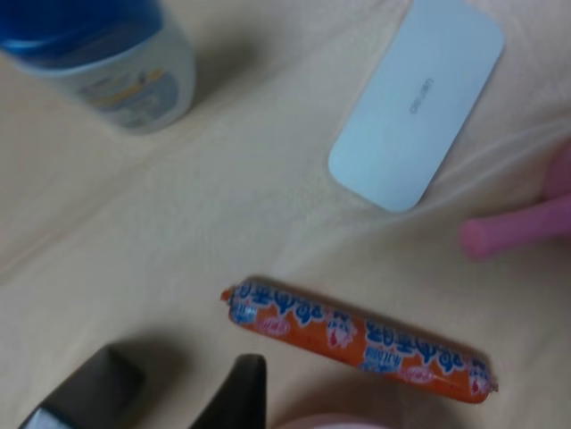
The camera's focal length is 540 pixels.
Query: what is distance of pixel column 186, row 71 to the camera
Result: 266 millimetres from the camera.
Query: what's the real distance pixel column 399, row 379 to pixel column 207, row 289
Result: I get 125 millimetres.
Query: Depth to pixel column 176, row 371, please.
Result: Around 328 millimetres.
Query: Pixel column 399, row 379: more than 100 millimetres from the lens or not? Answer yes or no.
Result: yes
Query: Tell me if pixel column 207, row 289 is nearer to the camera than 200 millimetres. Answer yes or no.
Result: no
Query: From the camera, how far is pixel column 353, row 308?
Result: Its depth is about 332 millimetres.
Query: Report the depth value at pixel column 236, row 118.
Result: About 329 millimetres.
